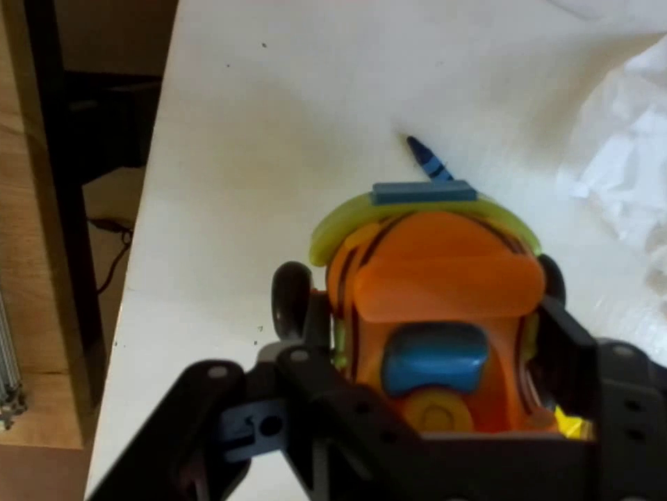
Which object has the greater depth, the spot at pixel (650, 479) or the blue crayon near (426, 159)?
Probably the blue crayon near (426, 159).
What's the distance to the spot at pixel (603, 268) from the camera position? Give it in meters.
About 0.239 meters from the camera.
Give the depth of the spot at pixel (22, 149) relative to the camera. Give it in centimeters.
Somewhere near 42.1 centimeters.
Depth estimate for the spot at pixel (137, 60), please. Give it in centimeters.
Maybe 104.4 centimeters.
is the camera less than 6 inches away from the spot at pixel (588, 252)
no
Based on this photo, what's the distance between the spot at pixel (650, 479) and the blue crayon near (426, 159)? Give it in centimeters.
Somewhere around 16.1 centimeters.
